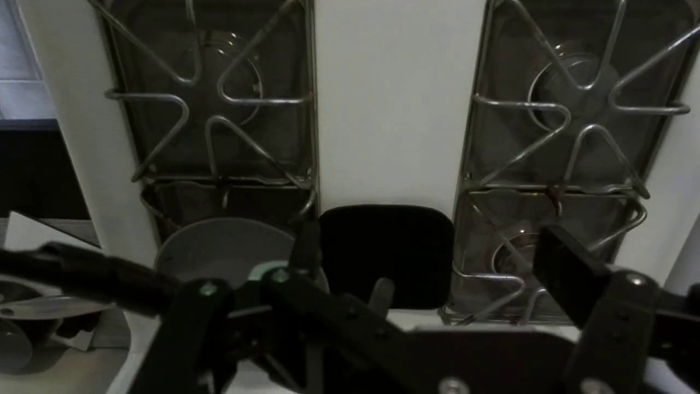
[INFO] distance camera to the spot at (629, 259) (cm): 52.3
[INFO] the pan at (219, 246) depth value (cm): 49.2
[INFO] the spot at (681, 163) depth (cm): 45.4
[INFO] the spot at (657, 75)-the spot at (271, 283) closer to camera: spot at (271, 283)
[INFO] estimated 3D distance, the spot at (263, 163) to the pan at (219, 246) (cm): 11.9
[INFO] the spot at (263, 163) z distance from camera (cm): 46.8
